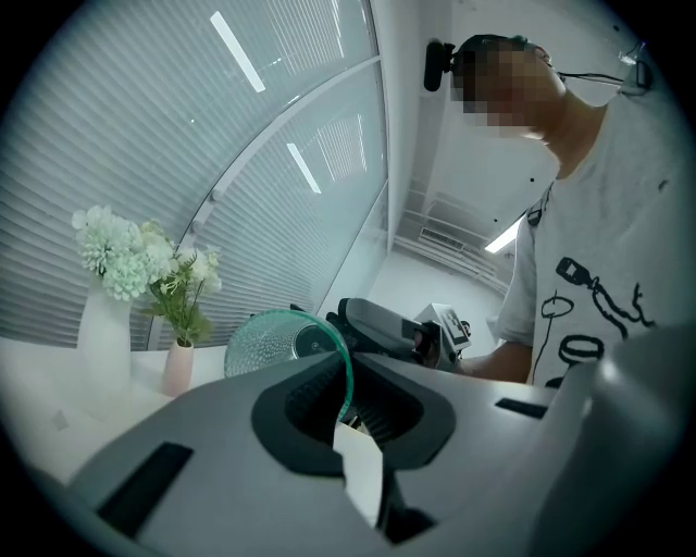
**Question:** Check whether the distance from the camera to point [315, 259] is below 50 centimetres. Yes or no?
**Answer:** No.

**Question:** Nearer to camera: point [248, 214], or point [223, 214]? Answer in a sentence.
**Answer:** Point [223, 214] is the nearer one.

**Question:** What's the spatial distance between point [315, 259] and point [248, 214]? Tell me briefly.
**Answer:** Just about 53.3 centimetres.

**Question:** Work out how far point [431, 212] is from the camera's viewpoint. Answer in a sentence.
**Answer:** The depth is 302.3 centimetres.

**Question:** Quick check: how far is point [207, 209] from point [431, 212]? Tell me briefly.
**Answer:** 356.4 centimetres

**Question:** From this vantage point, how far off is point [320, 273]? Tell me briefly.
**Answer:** Roughly 110.5 centimetres.

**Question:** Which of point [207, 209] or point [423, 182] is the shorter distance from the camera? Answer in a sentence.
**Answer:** The closer one is point [207, 209].

